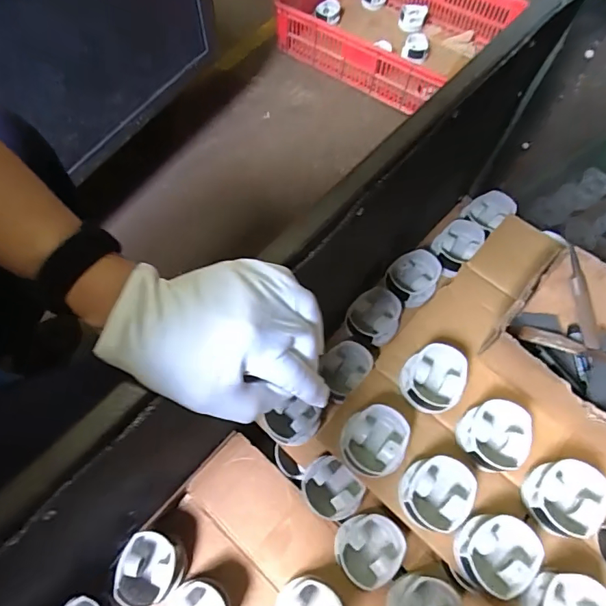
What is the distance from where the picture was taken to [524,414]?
1.771 ft

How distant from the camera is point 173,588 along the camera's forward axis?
0.518 metres

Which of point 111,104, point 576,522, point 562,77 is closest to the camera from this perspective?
point 576,522

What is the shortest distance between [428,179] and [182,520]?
55.7 centimetres

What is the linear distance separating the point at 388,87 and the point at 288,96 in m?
0.307

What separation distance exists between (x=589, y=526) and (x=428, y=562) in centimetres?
18.0

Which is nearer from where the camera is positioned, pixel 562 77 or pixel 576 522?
pixel 576 522

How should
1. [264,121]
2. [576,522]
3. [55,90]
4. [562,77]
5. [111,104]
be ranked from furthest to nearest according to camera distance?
[264,121]
[111,104]
[55,90]
[562,77]
[576,522]

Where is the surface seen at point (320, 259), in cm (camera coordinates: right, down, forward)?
(2.5, -6.8, 71.0)

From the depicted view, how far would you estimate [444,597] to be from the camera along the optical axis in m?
0.530

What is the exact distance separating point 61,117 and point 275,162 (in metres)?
0.588

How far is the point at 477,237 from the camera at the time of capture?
2.339 feet

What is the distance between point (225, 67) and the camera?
4.231ft

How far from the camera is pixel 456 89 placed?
16.08 inches

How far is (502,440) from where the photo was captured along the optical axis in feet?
1.789

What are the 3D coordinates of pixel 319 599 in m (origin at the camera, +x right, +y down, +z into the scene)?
(0.018, 0.341, 0.530)

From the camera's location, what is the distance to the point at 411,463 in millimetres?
549

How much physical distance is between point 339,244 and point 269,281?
0.400 metres

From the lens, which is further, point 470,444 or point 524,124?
point 524,124

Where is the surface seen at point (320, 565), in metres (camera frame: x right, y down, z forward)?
(0.019, 0.317, 0.556)

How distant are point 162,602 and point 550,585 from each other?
0.414m

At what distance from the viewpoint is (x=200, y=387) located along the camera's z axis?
10.81 inches

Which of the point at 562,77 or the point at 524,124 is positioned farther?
the point at 524,124
